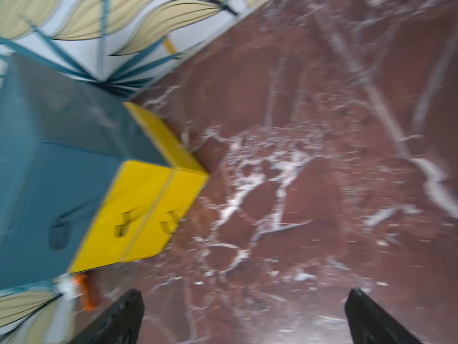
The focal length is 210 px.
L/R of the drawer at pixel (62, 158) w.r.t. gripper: left
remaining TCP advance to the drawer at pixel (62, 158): 0.113m
